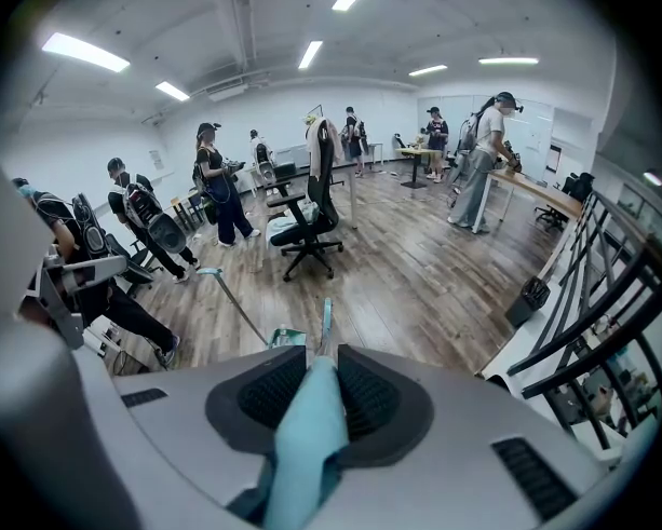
Which of the two, the spot at pixel column 368, row 220 or the dustpan at column 287, row 338, is further from the camera? Use a full sentence. Answer: Of the spot at pixel column 368, row 220 and the dustpan at column 287, row 338, the one with the larger depth is the spot at pixel column 368, row 220.
Depth of the spot at pixel column 430, row 354 from the viewer? Use a full sentence. Answer: The distance from the camera to the spot at pixel column 430, row 354 is 81.5 cm.
Camera distance of the spot at pixel column 367, row 193? Use a full sentence. Answer: The range from the camera to the spot at pixel column 367, row 193 is 284.1 cm.
What's the depth to the spot at pixel column 411, row 130? Use a full sentence. Answer: The spot at pixel column 411, row 130 appears at a camera distance of 441.4 cm.
